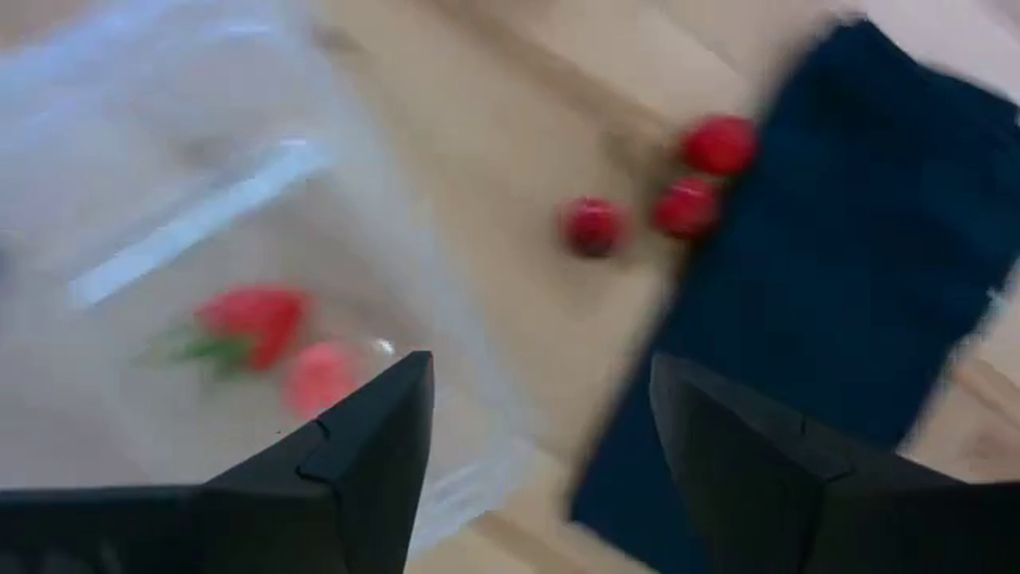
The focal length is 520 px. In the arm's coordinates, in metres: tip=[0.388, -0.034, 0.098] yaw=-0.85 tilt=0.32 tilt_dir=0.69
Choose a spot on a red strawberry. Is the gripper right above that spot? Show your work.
Red strawberry: pixel (252, 319)
Going straight down, the gripper lands at: (530, 317)
Offset right in the picture ≈ -0.111 m
Offset up in the picture ≈ 0.000 m
Picture right, in the arm's axes = (cos(yaw), sin(yaw)) = (cos(-0.85), sin(-0.85)) = (0.660, -0.751)
Picture up, in the arm's axes = (-sin(yaw), cos(yaw)) = (0.751, 0.660)
Move = offset right × picture right + offset up × picture up = -0.111 × (0.660, -0.751) + 0.000 × (0.751, 0.660) = (-0.073, 0.083) m
Target = tip + move = (0.388, -0.034) + (-0.073, 0.083) = (0.315, 0.049) m
Distance to move = √((-0.073)² + 0.083²) = 0.111 m
Lined up (within 0.02 m)? 0.111 ≥ 0.02, so no
